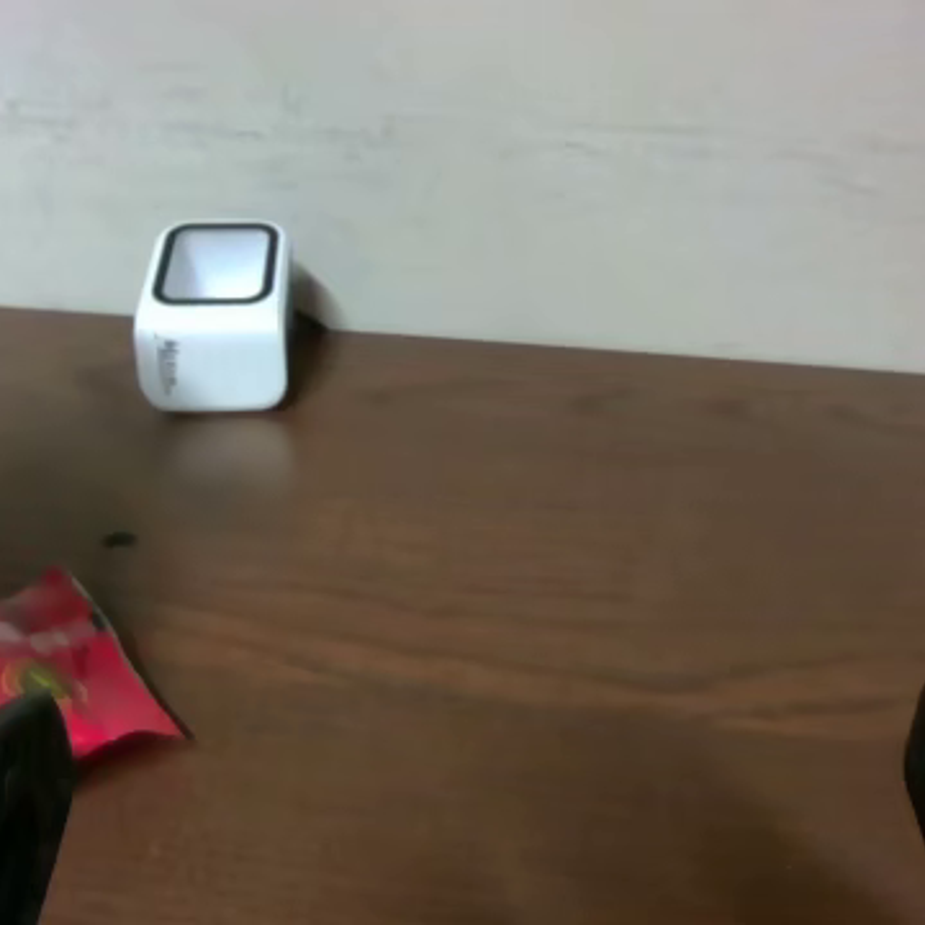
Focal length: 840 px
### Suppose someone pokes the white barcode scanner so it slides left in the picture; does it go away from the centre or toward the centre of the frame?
away from the centre

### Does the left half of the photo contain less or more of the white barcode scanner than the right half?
more

